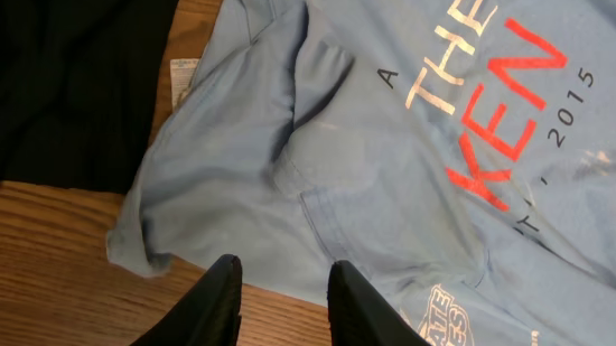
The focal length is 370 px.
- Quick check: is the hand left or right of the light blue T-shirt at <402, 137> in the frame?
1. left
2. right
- 1.
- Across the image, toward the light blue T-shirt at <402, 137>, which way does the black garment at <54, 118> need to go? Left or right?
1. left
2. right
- 2.
